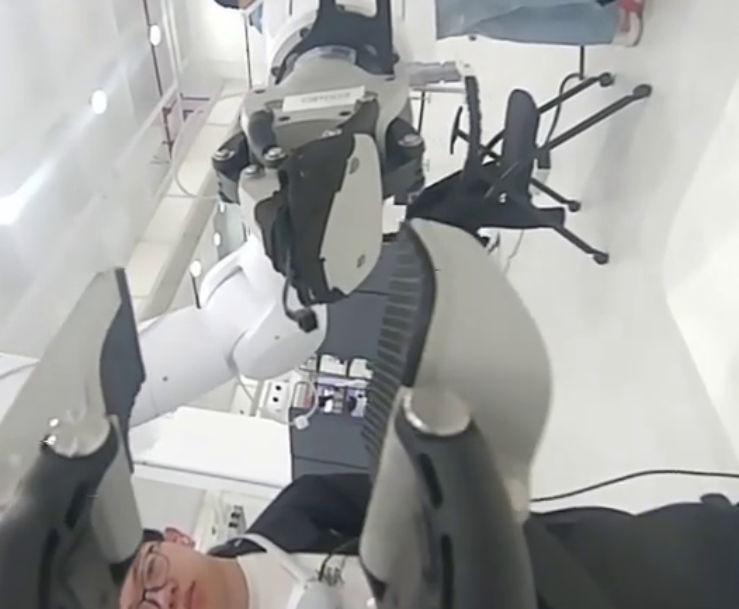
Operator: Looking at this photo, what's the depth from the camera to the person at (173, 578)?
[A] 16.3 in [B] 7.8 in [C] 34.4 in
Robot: C
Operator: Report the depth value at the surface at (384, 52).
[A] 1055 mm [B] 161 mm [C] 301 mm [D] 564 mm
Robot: C
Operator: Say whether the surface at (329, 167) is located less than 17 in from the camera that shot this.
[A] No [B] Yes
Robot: B
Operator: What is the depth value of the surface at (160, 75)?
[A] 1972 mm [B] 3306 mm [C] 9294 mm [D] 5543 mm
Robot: D
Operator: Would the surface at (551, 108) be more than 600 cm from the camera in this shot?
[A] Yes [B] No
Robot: B
